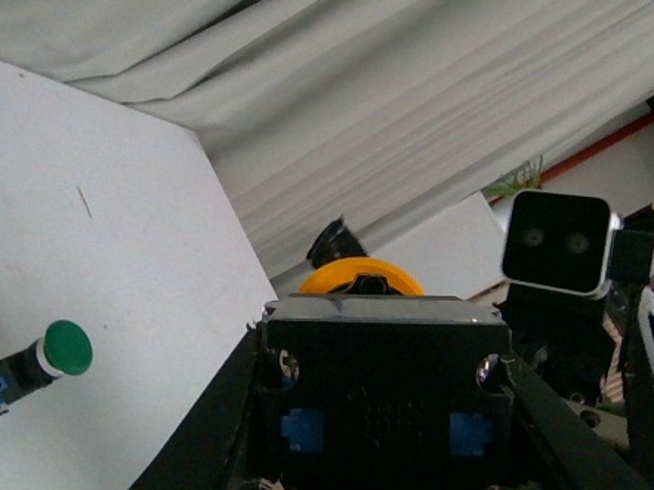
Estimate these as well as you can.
the green button at pixel column 67, row 347 - width ... 0.04 m.
distance from camera to the green button at pixel column 67, row 347 ... 0.38 m.
